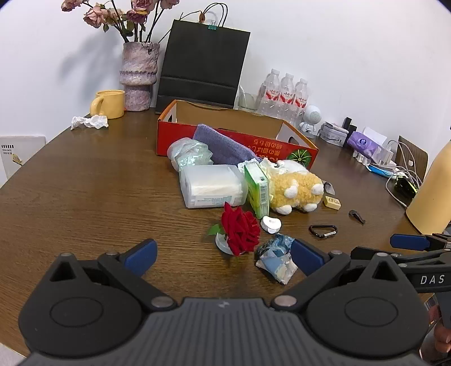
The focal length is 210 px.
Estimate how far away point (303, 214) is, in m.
0.329
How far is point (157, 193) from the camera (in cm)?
29.9
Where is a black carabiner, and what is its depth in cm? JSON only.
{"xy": [323, 231], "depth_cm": 30.2}
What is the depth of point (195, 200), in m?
0.273
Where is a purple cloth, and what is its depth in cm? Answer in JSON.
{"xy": [223, 146], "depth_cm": 34.2}
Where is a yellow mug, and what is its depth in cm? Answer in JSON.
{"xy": [108, 104], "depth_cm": 51.2}
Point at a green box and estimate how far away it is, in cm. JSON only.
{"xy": [258, 186], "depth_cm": 26.0}
